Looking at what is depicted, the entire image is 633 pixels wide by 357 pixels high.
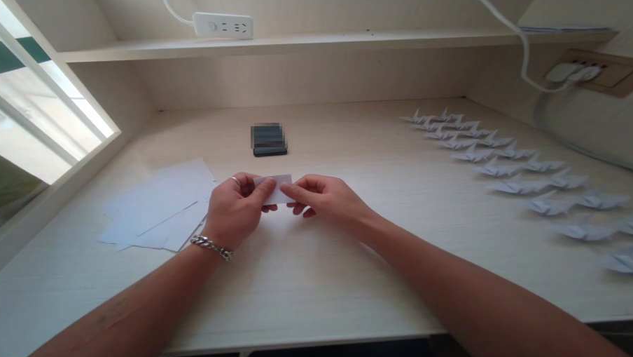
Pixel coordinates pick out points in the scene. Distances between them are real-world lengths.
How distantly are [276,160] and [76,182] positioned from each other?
35.2cm

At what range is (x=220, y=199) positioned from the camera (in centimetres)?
24.6

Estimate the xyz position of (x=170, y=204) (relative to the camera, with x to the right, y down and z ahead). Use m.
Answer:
(-0.235, 0.055, 0.327)

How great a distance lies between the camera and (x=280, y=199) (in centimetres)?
29.3

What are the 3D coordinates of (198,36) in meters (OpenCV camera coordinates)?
(-0.236, -0.378, 0.362)

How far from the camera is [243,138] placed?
49.0cm

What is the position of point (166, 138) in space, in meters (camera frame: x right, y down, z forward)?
(-0.367, -0.128, 0.467)

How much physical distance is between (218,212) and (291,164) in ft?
0.730

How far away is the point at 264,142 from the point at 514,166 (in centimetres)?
47.0

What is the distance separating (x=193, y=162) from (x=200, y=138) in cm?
11.1

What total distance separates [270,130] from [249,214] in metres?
0.347

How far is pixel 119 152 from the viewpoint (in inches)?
16.21

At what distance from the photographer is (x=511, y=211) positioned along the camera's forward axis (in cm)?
40.4

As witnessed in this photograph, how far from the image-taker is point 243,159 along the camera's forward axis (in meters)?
0.432

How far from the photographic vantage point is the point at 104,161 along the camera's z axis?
0.370 metres

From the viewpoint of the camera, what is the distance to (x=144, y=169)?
378 mm

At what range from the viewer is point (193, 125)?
1.721 ft
